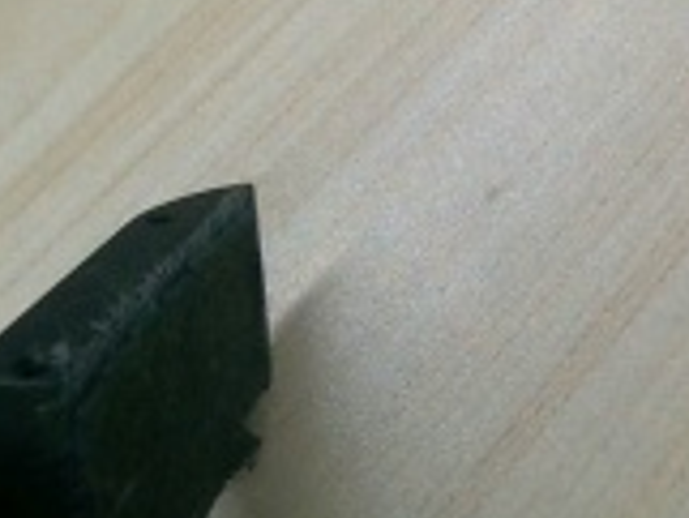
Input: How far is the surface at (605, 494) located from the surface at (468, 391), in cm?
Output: Roughly 1.8 cm in a straight line.
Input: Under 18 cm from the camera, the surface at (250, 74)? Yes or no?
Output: Yes.
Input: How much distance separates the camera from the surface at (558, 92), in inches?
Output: 4.6 in, roughly.
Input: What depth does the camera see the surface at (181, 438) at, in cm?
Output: The camera is 7.9 cm from the surface at (181, 438).
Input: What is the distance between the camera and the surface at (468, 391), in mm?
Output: Estimated at 104 mm.
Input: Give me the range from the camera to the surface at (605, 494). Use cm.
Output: Estimated at 9.6 cm.
